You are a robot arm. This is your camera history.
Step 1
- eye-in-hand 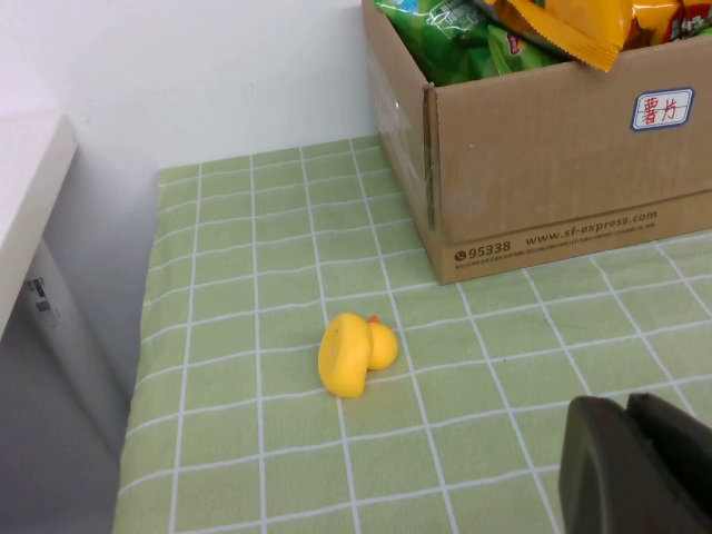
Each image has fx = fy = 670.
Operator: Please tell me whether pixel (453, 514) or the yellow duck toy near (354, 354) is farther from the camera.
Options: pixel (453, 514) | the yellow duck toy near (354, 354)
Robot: the yellow duck toy near (354, 354)
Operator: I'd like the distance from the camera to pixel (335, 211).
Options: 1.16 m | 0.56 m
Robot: 0.56 m
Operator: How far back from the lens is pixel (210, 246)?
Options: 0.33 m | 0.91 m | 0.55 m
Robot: 0.55 m
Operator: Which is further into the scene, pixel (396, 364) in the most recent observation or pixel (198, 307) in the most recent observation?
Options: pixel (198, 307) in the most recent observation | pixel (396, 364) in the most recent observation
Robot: pixel (198, 307) in the most recent observation
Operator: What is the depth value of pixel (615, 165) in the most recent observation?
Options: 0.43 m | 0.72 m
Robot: 0.43 m
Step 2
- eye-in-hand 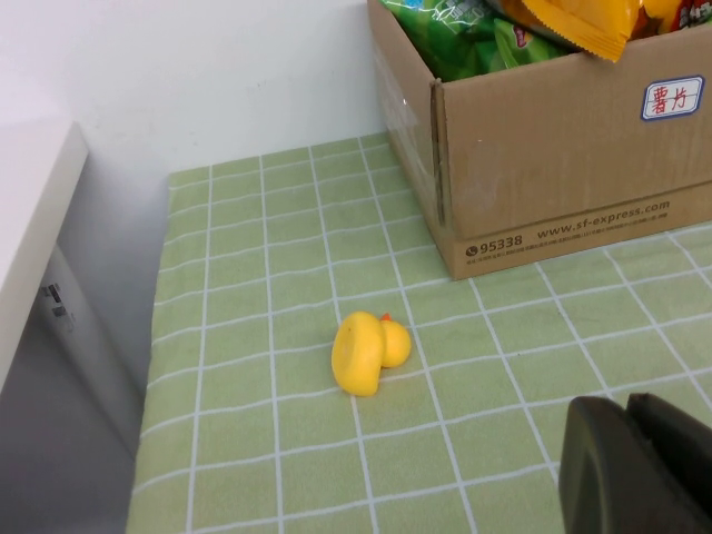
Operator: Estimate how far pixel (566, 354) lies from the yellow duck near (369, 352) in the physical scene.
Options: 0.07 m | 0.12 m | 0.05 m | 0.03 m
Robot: 0.12 m
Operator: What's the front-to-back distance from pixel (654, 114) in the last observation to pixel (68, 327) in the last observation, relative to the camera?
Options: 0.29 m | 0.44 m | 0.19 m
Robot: 0.19 m
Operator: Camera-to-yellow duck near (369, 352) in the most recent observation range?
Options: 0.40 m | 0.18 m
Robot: 0.40 m
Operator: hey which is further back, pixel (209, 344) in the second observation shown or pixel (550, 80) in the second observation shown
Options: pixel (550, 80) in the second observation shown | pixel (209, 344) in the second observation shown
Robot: pixel (209, 344) in the second observation shown
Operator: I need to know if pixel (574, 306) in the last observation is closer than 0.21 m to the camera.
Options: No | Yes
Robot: No
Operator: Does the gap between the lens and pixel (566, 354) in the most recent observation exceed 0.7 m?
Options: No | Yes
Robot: No
